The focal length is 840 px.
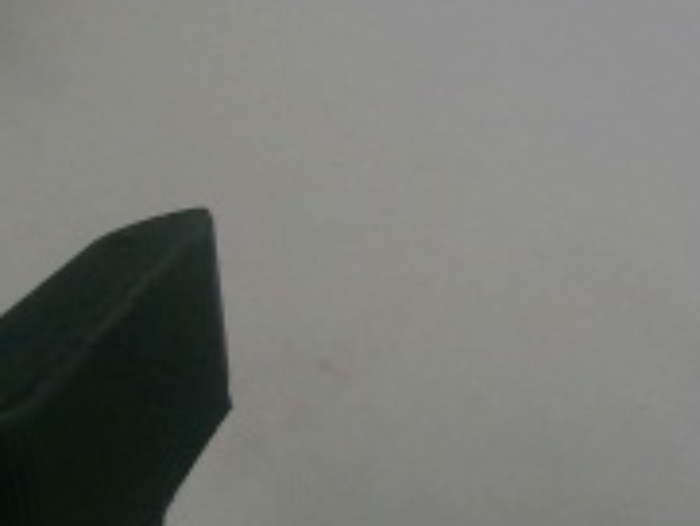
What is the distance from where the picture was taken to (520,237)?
0.206 meters

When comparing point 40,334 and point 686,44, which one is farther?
point 686,44

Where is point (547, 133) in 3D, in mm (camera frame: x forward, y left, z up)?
(234, -57, 37)

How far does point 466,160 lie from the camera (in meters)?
0.229

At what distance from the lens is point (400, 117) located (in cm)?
24.6

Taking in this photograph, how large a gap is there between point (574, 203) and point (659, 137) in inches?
1.51

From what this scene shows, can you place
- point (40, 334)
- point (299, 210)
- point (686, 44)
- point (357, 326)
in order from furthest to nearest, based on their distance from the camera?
1. point (686, 44)
2. point (299, 210)
3. point (357, 326)
4. point (40, 334)

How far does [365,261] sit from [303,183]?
0.113ft

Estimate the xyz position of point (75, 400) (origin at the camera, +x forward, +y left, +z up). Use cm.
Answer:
(6.8, 2.0, -1.0)

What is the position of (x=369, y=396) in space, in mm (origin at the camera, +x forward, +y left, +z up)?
(179, -5, -27)

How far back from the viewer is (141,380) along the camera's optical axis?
0.077 metres

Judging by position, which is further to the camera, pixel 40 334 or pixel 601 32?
pixel 601 32

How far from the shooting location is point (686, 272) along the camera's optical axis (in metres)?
0.191

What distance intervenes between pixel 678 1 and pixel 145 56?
0.599 feet

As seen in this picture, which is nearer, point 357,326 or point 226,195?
point 357,326

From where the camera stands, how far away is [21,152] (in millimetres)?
250

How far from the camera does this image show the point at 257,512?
6.45 inches

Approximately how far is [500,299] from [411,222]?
0.034 m

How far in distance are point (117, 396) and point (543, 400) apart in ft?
0.381

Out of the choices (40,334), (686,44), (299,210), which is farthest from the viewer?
(686,44)

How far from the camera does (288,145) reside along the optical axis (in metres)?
0.242

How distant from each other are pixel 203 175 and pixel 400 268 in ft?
0.214

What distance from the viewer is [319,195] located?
0.740ft
